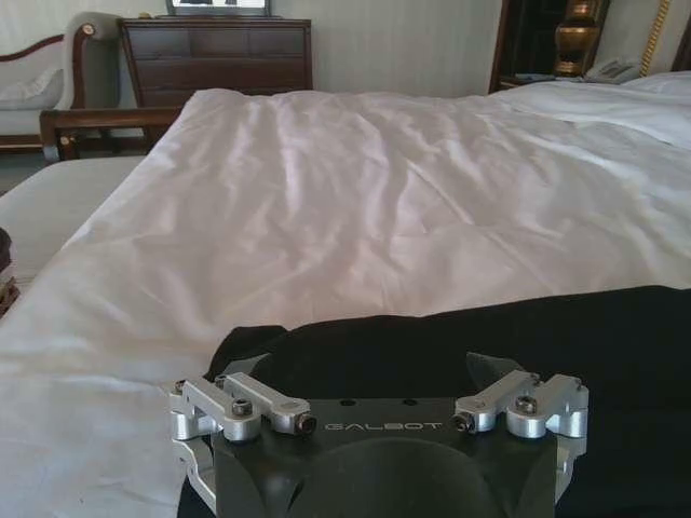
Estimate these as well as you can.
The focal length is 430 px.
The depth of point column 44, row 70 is 2.52 m.
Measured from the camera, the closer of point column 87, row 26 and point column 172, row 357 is point column 172, row 357.
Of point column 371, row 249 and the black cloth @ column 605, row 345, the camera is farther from point column 371, row 249.
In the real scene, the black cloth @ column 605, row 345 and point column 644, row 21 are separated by 2.56 m, point to point.
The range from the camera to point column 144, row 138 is 3.14 m.
